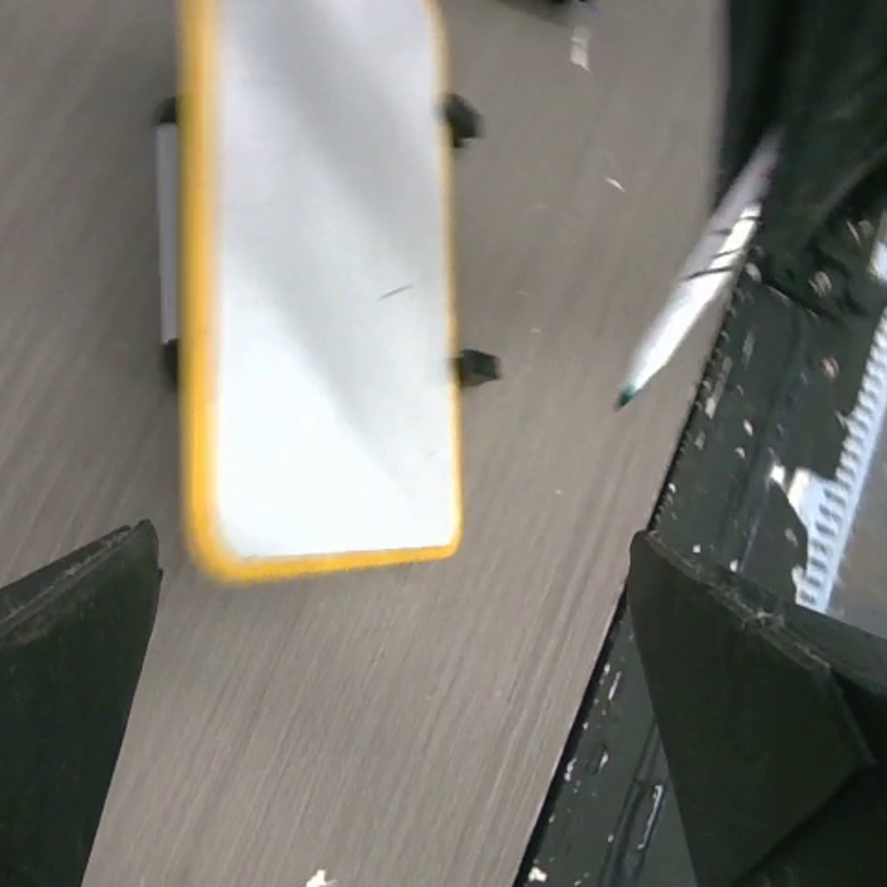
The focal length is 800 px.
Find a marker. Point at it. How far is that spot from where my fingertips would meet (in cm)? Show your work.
Where the fingertips would meet: pixel (390, 544), depth ≈ 14.9 cm
Marker: pixel (706, 281), depth ≈ 20.6 cm
Ahead = object depth - fingertip depth = 20.6 - 14.9 = 5.7 cm
Right of the fingertips ≈ 8.1 cm
Down from the fingertips ≈ -6.1 cm
Total distance = √(ahead² + right² + down²) = √(5.7² + 8.1² + (-6.1)²) = 11.6 cm
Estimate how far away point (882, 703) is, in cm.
7.1
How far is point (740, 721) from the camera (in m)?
0.10
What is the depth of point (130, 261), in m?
0.40
